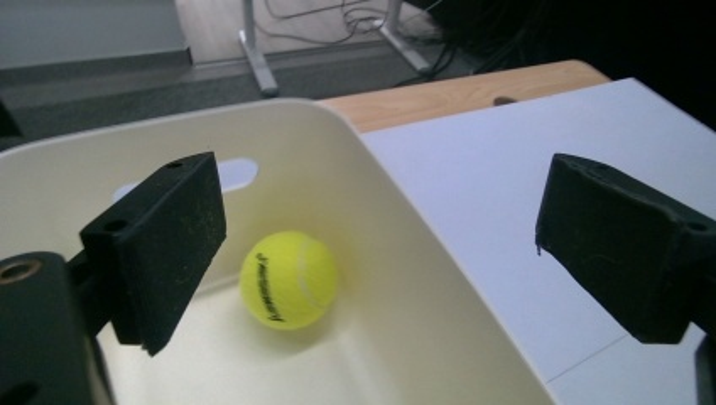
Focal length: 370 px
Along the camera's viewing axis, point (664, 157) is 48.5 cm out.
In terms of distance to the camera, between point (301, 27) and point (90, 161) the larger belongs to point (301, 27).
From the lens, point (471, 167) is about 41.0 cm away.
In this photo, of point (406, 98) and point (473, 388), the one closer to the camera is point (473, 388).
